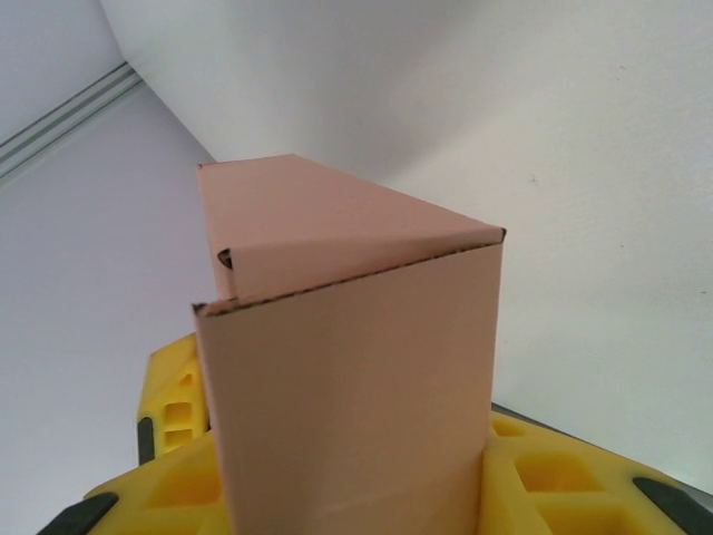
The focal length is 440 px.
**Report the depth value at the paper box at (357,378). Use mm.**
57

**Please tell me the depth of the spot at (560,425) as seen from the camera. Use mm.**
419

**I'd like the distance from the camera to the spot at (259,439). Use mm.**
54

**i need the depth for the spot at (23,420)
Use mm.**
656

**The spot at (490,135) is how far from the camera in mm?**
208

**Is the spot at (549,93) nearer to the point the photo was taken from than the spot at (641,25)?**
Nope.

